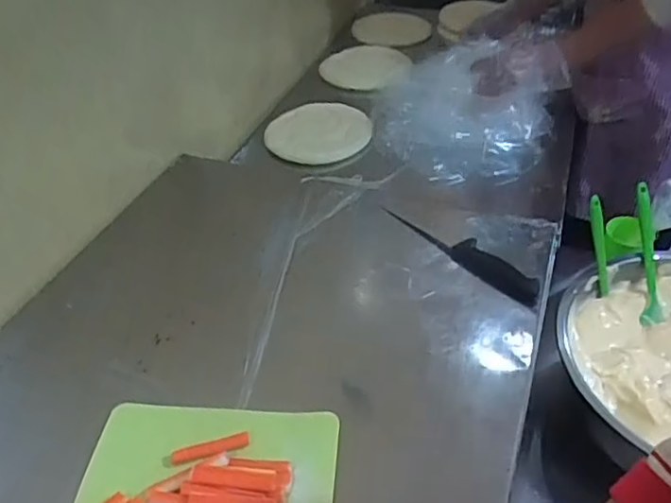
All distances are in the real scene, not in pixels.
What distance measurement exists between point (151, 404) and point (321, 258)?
27.0 cm

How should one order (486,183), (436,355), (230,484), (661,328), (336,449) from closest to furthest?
(230,484) < (336,449) < (436,355) < (661,328) < (486,183)

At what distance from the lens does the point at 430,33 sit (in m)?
1.429

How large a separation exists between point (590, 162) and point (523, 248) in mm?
495

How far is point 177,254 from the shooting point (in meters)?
0.779

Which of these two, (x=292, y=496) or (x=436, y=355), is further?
(x=436, y=355)

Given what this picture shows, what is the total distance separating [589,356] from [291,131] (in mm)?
598

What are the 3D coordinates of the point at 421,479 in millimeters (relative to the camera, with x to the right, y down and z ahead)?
(85, 227, 603)

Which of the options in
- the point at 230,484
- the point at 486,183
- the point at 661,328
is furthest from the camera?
the point at 486,183

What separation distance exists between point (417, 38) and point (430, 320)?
3.028 feet

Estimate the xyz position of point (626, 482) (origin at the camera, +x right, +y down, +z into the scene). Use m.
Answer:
(0.199, 0.158, 0.417)

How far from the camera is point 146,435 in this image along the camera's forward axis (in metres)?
0.620

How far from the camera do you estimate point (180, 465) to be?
0.585 metres

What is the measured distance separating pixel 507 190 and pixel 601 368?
1.179 feet

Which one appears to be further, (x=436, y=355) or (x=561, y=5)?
(x=561, y=5)

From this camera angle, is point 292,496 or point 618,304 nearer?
point 292,496

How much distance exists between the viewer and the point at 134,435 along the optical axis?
620 millimetres

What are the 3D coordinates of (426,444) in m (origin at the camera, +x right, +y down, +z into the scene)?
(0.091, 0.192, 0.605)

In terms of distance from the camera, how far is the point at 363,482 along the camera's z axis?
0.614 meters

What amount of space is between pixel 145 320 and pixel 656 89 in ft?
3.127

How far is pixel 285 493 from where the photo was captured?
0.557 metres

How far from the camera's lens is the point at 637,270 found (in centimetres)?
93.4

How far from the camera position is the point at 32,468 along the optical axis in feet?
2.153
